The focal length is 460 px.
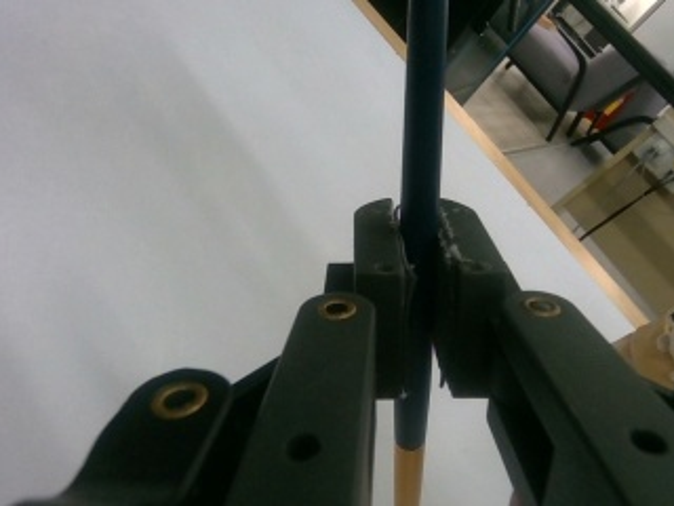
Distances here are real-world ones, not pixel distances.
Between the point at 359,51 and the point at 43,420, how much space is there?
373 millimetres

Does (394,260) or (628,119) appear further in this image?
(628,119)

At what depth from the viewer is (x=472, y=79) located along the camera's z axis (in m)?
1.864

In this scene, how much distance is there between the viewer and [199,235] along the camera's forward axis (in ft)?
0.663

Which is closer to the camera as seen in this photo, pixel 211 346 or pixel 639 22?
pixel 211 346

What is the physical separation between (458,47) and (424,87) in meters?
1.525

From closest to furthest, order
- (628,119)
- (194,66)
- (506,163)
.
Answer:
1. (194,66)
2. (506,163)
3. (628,119)

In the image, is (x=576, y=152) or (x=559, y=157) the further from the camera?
(x=576, y=152)

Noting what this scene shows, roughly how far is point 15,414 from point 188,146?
0.137 metres

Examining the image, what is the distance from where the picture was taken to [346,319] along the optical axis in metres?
0.071

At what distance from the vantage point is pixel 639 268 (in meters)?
1.371

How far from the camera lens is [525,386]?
6.2cm

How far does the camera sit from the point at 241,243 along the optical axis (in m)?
0.211

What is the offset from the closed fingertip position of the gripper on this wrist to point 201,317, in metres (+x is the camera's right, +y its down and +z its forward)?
(-0.070, 0.018, 0.069)

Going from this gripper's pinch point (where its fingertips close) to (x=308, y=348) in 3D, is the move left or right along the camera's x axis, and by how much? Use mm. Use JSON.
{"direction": "left", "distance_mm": 23}

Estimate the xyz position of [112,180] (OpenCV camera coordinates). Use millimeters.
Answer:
(-91, -30, 196)

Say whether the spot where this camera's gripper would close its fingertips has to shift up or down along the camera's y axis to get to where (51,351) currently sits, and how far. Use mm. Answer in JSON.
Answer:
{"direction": "down", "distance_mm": 24}

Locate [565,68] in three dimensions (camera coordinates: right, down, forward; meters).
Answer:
(1.515, -1.222, 2.892)

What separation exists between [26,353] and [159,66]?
17.1cm

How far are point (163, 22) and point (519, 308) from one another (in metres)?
0.287

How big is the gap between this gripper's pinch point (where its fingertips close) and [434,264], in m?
0.020

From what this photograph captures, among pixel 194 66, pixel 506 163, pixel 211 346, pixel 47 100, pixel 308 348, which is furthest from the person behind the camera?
pixel 506 163

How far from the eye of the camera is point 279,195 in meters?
0.244

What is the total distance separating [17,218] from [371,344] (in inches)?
6.12

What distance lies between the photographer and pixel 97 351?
0.507 feet

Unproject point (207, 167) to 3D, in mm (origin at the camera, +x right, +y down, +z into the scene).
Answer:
(-62, -41, 229)

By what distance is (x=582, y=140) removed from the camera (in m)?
3.463
